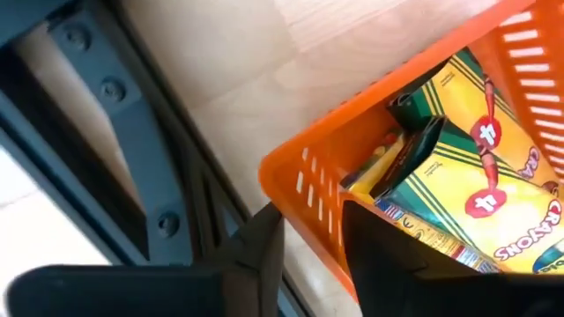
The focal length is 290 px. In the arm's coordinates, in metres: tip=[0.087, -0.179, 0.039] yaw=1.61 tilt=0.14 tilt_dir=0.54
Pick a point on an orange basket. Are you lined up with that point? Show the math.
Orange basket: at (387, 114)
Where the gripper would land: (297, 157)
Error right in the picture ~ 0.047 m
Error up in the picture ~ 0.022 m
Picture right, in the arm's axes = (cos(yaw), sin(yaw)) = (cos(1.61), sin(1.61)) = (-0.039, 0.999)
Picture up, in the arm's axes = (-sin(yaw), cos(yaw)) = (-0.999, -0.039)
Move = error right * picture right + error up * picture up = 0.047 * (-0.039, 0.999) + 0.022 * (-0.999, -0.039) = (-0.024, 0.046) m
Target = tip + move = (0.087, -0.179) + (-0.024, 0.046) = (0.063, -0.133) m
Distance to move = sqrt((-0.024)**2 + 0.046**2) = 0.052 m
Lined up (within 0.02 m)? 0.052 >= 0.02, so no
